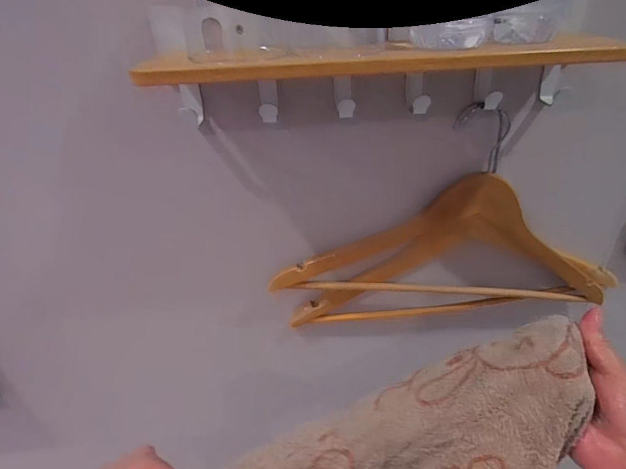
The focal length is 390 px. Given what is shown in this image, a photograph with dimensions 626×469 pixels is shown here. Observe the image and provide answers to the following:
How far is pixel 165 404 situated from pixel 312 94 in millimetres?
600

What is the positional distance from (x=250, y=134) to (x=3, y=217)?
31.5cm

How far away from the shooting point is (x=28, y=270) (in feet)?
1.656

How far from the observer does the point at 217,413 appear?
2.365ft

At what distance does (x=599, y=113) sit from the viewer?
40.6cm

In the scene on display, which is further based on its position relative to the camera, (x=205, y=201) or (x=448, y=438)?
(x=205, y=201)

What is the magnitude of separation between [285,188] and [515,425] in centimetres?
29.5

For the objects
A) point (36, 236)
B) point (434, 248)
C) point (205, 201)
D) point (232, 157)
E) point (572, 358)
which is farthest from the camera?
point (205, 201)

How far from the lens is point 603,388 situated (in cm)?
27.6

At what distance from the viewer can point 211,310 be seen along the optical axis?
2.409ft

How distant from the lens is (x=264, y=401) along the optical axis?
29.06 inches

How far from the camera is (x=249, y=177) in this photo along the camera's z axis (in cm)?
39.6

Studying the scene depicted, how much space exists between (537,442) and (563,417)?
26 millimetres

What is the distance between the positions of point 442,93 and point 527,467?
1.050 feet

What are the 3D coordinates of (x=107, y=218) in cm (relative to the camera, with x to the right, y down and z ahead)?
(-29.3, -2.3, 58.3)

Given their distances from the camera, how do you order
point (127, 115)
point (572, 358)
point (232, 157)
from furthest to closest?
point (127, 115) > point (232, 157) > point (572, 358)

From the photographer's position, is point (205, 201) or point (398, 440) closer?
point (398, 440)

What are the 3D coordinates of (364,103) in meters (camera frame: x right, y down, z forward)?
(0.050, -0.126, 0.366)

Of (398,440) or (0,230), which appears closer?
(398,440)

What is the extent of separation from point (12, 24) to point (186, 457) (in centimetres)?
67.1

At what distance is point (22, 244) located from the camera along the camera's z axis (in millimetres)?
490

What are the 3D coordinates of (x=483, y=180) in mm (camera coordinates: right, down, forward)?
(176, -56, 383)

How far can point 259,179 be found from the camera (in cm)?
39.8
